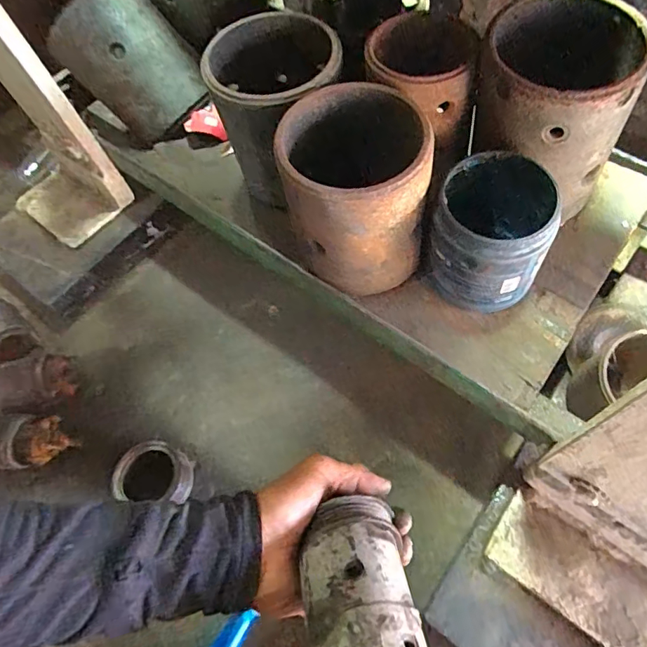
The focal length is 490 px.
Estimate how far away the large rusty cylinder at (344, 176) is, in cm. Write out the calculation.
Endpoints: (355, 81), (355, 297)
Actual span ≈ 17.0 cm
Span in the image = 297 - 81 = 216 px
Depth = focal length * actual span / span in the image = 490 * 17.0 / 216 = 38.6 cm
